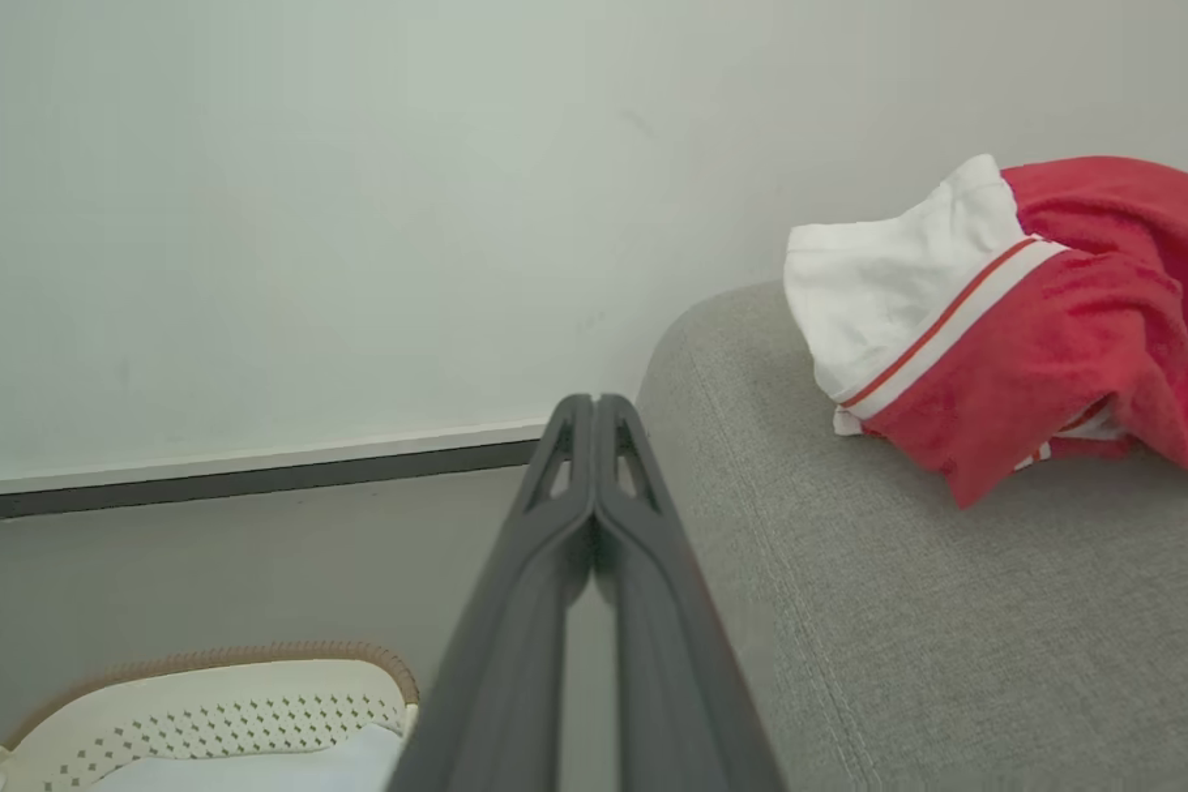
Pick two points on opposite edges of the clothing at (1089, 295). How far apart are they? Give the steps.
Real size ≈ 12.3 cm
Edge pixels: (1081, 158), (1099, 454)
Size in pixels = √((1099 - 1081)² + (454 - 158)²) = 297 px
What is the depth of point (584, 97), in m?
0.637
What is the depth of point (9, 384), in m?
0.757
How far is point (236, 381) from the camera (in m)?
0.775
